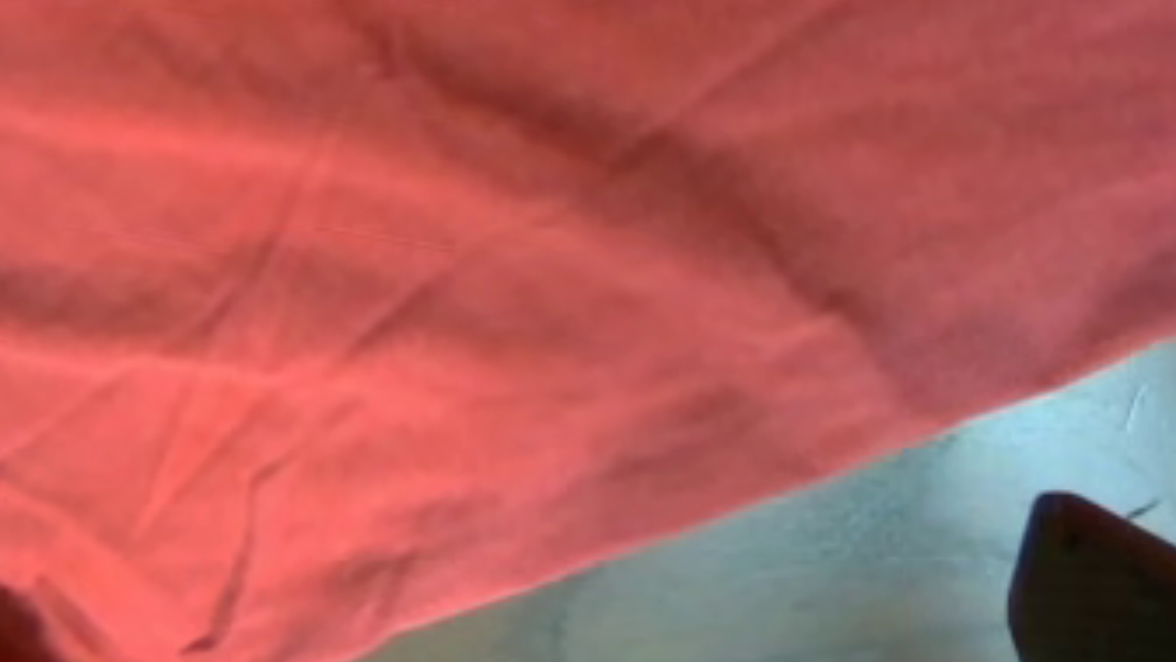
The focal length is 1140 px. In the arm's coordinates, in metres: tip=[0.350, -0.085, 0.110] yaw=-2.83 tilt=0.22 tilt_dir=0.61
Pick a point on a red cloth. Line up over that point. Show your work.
Red cloth: at (264, 78)
Spot straight below the gripper: (593, 55)
Gap right in the picture ≈ -0.063 m
Gap up in the picture ≈ -0.011 m
Picture right, in the arm's axes = (cos(yaw), sin(yaw)) = (cos(-2.83), sin(-2.83)) = (-0.952, -0.307)
Picture up, in the arm's axes = (-sin(yaw), cos(yaw)) = (0.307, -0.952)
Move = gap right × picture right + gap up × picture up = -0.063 × (-0.952, -0.307) + (-0.011) × (0.307, -0.952) = (0.057, 0.030) m
Goal = tip + move = (0.350, -0.085) + (0.057, 0.030) = (0.407, -0.055) m
Distance to move = √(0.057² + 0.030²) = 0.064 m
Lined up to begin with (within 0.02 m)? 0.064 ≥ 0.02, so no
